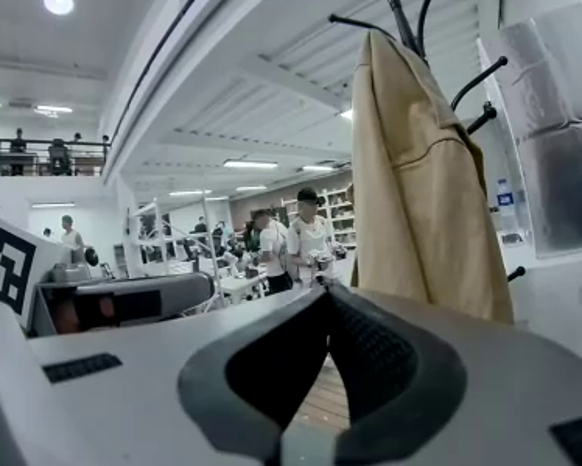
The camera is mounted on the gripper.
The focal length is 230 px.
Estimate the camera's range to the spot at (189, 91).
1642 mm
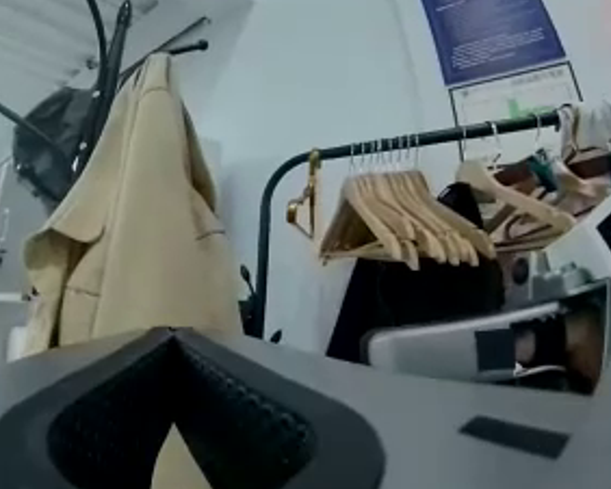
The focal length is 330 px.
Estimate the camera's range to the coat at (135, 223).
238 mm
